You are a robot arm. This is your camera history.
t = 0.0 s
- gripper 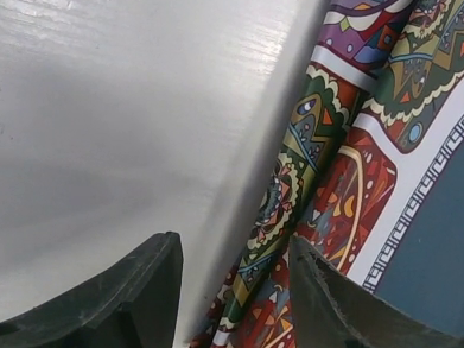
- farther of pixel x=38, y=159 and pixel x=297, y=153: pixel x=297, y=153
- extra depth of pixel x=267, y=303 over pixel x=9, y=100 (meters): 0.045
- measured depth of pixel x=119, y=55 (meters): 0.146
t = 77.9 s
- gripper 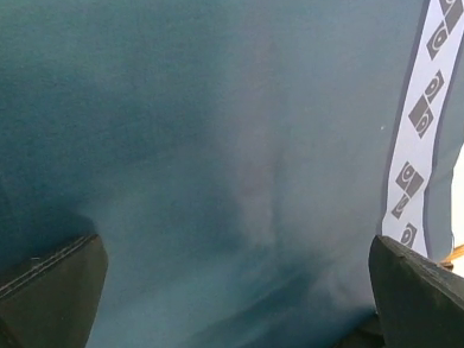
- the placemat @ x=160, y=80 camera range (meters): 0.136
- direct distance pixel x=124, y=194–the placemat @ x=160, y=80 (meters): 0.037
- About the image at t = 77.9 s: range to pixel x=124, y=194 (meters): 0.146
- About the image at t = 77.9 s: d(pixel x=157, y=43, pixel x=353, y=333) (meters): 0.237
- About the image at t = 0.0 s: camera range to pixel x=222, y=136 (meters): 0.173
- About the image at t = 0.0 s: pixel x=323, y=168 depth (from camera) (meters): 0.190
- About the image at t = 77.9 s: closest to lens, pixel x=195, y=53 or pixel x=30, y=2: pixel x=30, y=2
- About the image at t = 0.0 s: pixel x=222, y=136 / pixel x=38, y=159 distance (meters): 0.064
